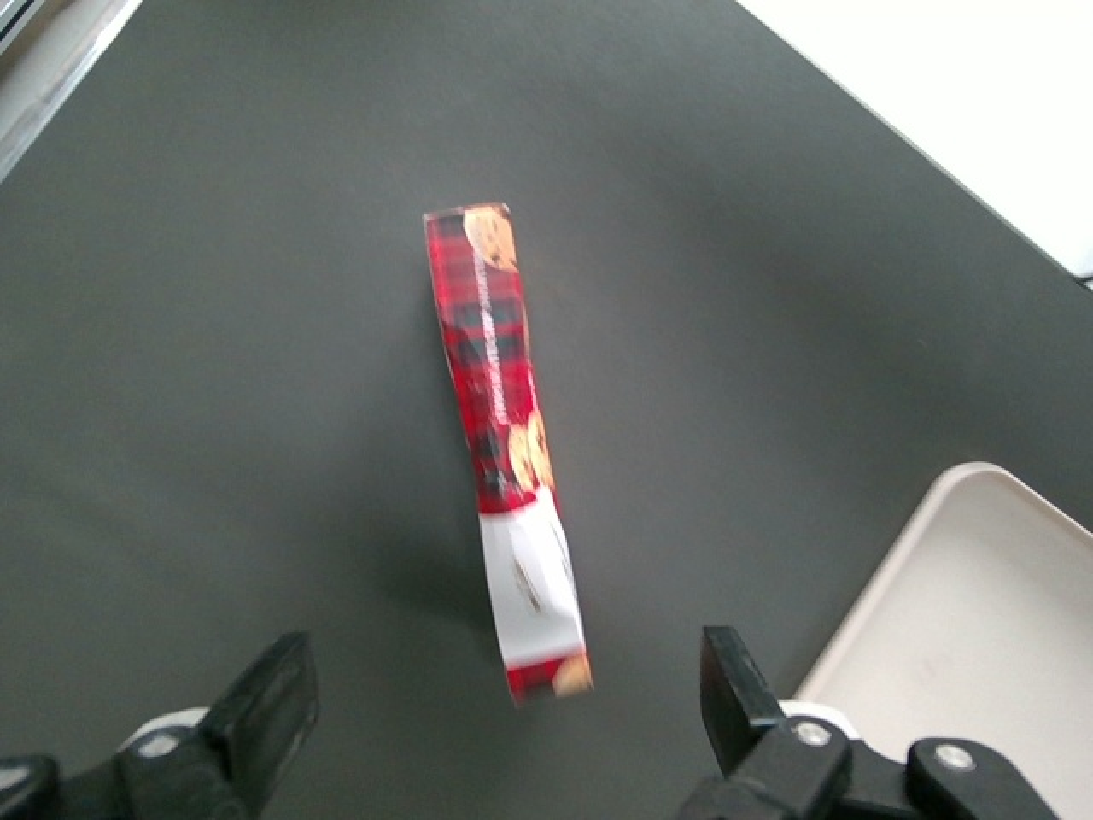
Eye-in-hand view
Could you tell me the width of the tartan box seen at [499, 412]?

1.5 in.

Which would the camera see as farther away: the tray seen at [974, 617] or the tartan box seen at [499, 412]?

The tray.

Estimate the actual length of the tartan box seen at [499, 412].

9.3 in.

